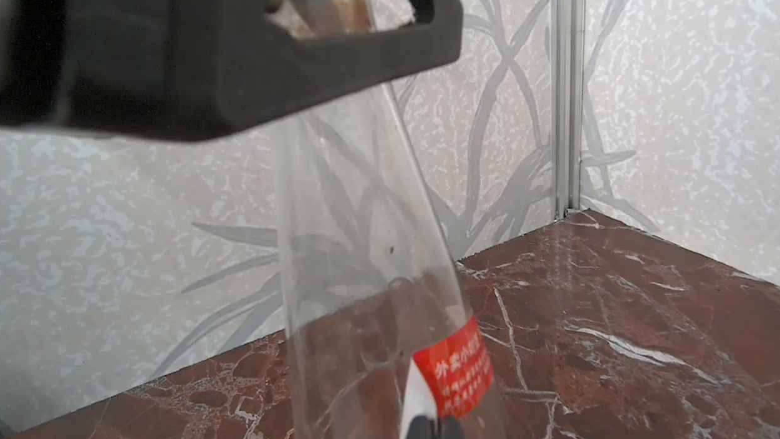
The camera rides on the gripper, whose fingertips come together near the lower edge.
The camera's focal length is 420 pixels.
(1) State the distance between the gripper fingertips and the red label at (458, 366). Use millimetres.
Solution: 15mm
